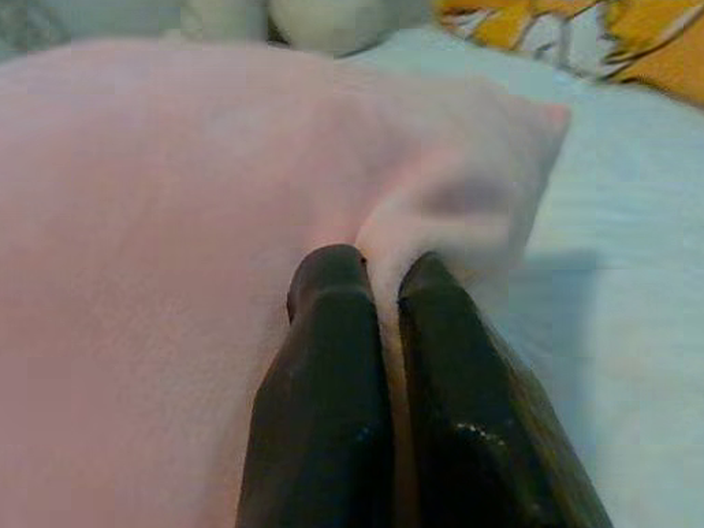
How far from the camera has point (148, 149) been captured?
12.3 centimetres

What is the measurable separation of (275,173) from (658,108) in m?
0.581

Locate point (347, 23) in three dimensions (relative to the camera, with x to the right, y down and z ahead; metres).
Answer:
(-0.008, -0.423, 0.969)

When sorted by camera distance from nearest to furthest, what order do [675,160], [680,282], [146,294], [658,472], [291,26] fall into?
[146,294] < [658,472] < [680,282] < [675,160] < [291,26]

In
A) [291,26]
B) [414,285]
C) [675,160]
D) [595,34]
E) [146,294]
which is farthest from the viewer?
[291,26]

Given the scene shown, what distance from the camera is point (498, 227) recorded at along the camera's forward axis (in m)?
0.123

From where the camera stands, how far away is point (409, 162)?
12.7 centimetres

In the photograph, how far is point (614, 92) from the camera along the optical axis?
63.8 centimetres

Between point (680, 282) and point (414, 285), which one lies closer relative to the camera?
point (414, 285)

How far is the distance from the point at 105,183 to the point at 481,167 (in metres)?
0.084

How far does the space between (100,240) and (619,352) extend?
29.6cm

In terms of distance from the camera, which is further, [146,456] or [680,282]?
[680,282]

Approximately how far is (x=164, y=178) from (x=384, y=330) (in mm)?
65

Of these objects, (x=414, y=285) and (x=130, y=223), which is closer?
(x=414, y=285)

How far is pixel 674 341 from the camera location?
1.041 feet

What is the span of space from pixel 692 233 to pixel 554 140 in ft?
0.760

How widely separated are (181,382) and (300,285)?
0.026 metres

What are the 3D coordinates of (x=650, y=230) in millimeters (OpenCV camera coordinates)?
(215, -24, 409)

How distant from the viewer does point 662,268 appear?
0.370m

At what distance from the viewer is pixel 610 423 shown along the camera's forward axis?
0.927ft

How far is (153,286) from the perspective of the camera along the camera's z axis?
0.330 feet

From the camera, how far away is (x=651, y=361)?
1.014 feet

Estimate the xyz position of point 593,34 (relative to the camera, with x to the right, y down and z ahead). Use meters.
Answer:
(0.305, -0.289, 0.704)
